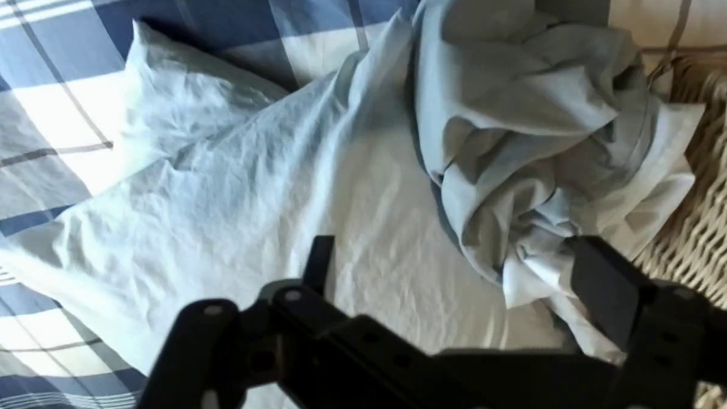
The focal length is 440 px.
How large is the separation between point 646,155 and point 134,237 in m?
0.438

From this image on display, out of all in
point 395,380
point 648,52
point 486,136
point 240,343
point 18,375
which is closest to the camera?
point 395,380

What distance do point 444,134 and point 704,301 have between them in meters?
0.236

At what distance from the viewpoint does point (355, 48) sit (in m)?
0.427

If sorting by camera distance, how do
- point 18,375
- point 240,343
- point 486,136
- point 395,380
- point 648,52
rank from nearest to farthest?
point 395,380 < point 240,343 < point 486,136 < point 648,52 < point 18,375

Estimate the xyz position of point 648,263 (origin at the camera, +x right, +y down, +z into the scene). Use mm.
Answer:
(296, 61, 459)

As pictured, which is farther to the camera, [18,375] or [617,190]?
[18,375]

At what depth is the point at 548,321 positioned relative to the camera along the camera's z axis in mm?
504

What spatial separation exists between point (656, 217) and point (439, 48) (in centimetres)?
25.7

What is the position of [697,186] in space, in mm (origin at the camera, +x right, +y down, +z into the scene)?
(292, -16, 387)

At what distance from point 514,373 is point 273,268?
1.017 feet

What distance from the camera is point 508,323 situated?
1.497 feet

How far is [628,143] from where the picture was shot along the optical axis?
0.367 m

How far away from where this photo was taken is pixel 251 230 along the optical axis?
37.1cm

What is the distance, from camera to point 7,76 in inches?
18.33

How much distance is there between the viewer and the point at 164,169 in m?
0.391

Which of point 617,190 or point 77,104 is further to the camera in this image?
point 77,104

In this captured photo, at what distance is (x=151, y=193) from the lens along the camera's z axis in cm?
38.5

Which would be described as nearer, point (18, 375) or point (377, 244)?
point (377, 244)

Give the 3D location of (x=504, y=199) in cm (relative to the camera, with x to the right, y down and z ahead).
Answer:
(11.5, -0.4, 36.1)

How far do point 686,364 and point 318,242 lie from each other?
4.03 inches

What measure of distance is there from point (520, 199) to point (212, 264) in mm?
265

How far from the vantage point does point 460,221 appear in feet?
1.177
